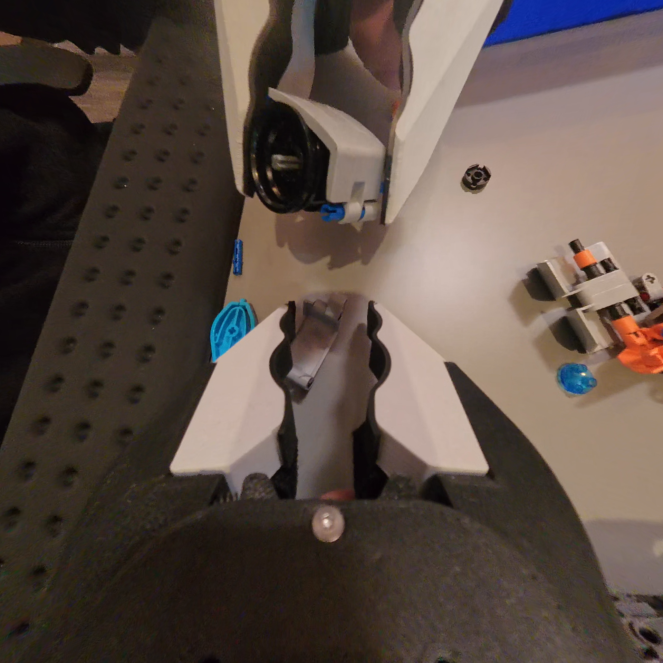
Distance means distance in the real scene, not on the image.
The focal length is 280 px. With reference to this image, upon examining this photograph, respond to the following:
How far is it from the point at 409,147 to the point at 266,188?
0.049 m

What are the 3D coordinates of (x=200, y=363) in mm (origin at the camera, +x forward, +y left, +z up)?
(160, 76, -19)

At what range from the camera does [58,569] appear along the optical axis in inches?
4.72

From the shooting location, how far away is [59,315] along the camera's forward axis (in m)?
0.161

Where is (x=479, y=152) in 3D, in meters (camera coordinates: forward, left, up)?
(0.188, -0.100, 0.120)

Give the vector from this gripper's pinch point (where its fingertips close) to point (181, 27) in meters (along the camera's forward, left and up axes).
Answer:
(0.058, 0.114, 0.215)

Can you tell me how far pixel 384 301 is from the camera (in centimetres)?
16.9

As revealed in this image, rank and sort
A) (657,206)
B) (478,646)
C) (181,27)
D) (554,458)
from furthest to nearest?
1. (181,27)
2. (657,206)
3. (554,458)
4. (478,646)

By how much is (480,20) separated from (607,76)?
21.2cm

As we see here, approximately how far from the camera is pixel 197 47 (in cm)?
20.5

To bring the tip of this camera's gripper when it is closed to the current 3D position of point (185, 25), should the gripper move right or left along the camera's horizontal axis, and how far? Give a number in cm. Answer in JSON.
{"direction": "left", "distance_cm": 11.1}

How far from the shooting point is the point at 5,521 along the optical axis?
0.136 m

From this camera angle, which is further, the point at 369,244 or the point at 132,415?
the point at 369,244

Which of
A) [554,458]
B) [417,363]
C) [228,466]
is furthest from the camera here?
[554,458]

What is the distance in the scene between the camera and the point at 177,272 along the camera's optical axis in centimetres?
16.3

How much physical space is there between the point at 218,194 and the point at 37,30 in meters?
0.236

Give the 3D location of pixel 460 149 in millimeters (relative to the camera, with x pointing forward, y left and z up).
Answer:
(189, -88, 124)

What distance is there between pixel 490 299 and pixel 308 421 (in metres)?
0.127

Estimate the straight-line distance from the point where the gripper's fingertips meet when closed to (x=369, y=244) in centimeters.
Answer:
5.4

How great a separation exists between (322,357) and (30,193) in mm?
254

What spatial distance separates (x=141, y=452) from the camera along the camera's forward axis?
65 mm

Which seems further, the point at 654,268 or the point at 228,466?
the point at 654,268

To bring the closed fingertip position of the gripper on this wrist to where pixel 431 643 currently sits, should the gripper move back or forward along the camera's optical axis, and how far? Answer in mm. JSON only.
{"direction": "back", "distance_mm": 115}

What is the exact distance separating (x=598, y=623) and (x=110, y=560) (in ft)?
0.258

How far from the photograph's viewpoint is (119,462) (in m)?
0.063

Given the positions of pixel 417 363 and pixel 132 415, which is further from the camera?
pixel 132 415

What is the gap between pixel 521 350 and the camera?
6.10 inches
